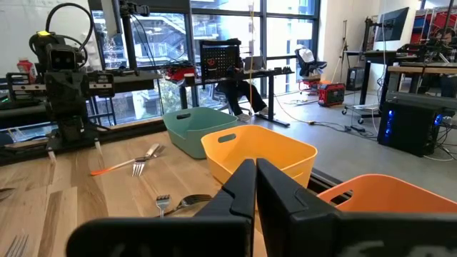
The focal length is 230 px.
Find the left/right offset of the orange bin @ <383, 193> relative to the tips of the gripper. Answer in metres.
Right 0.186 meters.
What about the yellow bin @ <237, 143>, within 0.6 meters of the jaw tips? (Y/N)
Y.
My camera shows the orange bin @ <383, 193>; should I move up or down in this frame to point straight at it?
Down.
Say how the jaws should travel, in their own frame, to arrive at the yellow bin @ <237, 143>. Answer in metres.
Left 0.001 meters, then down 0.157 meters, then forward 0.378 meters.
